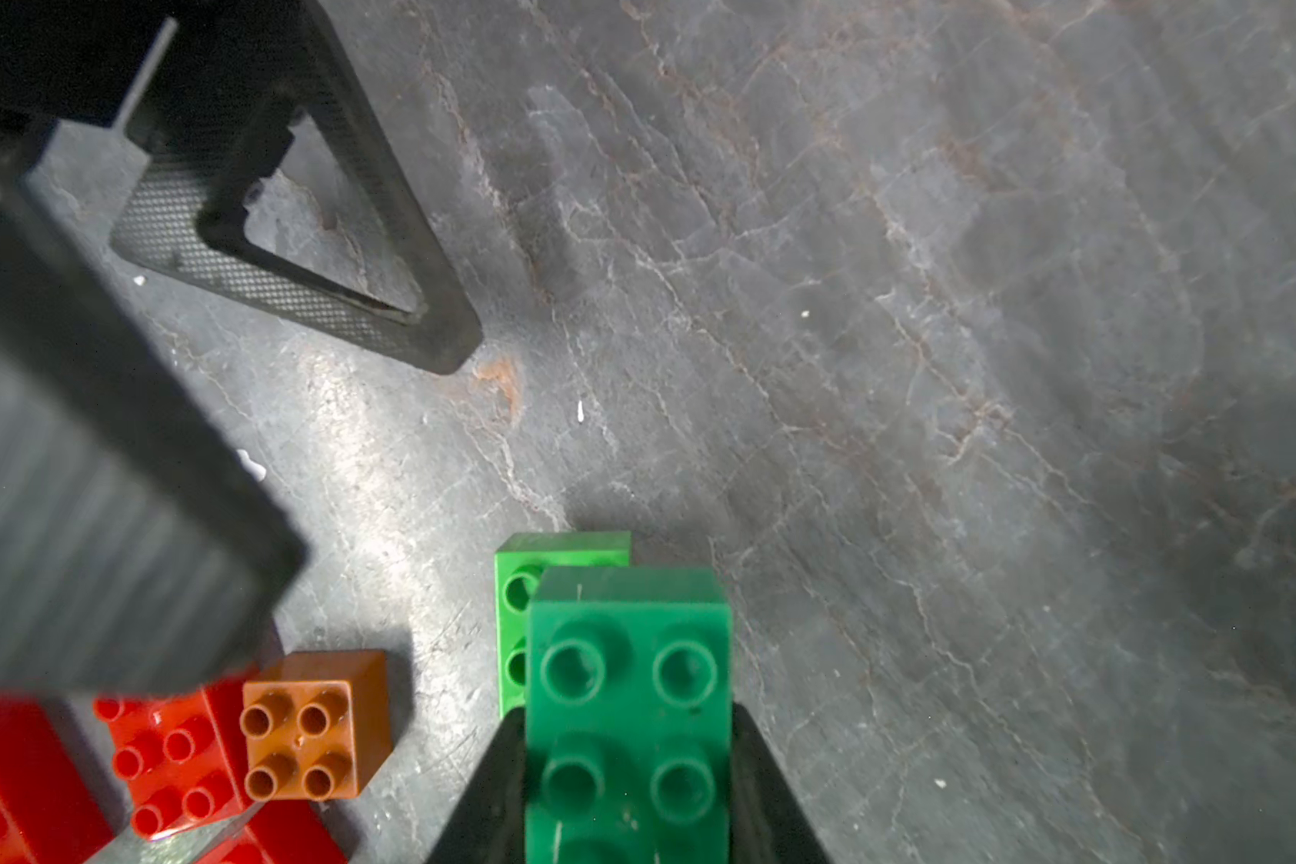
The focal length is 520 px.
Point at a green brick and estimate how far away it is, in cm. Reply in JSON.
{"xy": [631, 629], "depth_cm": 7.9}
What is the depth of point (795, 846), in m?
0.06
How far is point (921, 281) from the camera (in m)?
0.15
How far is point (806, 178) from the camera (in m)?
0.15
